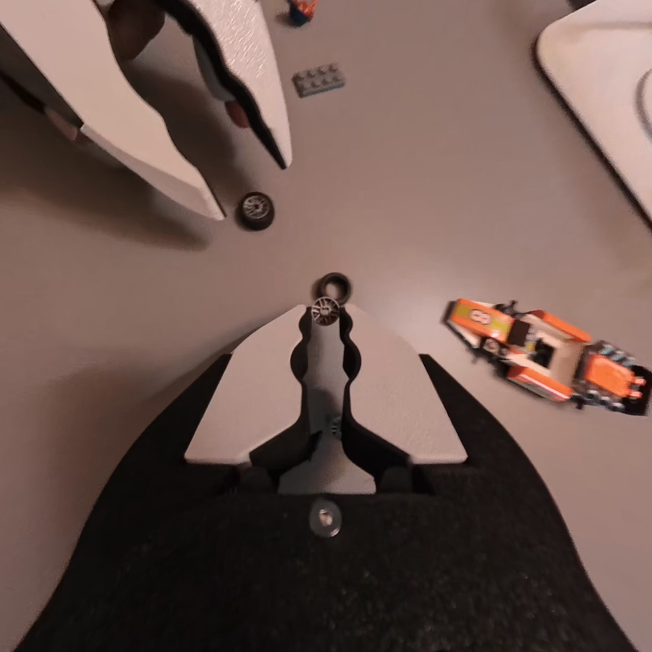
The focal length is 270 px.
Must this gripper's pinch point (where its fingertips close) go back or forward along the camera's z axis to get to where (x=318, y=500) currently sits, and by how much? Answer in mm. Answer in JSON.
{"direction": "back", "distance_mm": 92}

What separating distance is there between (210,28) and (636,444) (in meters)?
0.32

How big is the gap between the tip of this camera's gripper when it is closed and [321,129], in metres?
0.13

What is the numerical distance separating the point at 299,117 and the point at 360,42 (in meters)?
0.08

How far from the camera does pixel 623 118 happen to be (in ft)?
0.68

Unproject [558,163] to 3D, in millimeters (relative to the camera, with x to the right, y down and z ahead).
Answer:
(172, -120, 202)

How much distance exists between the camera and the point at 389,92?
0.638ft

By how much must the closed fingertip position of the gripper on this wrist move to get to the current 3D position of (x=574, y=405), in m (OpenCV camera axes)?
(0.164, 0.061, 0.036)

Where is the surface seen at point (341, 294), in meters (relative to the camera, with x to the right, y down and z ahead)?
(0.010, -0.020, 0.173)

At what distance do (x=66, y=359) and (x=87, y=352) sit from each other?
11 millimetres

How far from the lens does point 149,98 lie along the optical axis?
176 millimetres

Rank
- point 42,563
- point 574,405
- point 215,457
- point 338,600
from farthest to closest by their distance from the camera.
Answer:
point 574,405, point 42,563, point 215,457, point 338,600

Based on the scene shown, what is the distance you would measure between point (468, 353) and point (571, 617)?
15.2 centimetres

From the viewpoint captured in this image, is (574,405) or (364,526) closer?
(364,526)

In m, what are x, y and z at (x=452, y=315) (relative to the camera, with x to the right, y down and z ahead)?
(0.080, -0.006, 0.172)

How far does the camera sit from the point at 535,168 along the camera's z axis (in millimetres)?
199

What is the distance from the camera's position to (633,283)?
19.6 centimetres

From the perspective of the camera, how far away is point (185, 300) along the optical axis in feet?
0.54

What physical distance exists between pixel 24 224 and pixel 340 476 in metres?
0.23

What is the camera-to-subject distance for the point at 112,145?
10.2 cm

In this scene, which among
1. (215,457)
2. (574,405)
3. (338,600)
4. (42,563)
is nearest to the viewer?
(338,600)

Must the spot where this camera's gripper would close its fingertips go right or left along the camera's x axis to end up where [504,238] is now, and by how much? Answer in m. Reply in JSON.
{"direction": "right", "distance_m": 0.124}

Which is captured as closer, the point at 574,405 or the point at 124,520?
the point at 124,520

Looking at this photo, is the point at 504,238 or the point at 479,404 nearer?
the point at 479,404

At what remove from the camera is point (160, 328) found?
0.525 feet

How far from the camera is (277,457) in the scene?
2.71 inches

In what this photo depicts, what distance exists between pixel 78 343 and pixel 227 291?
86mm
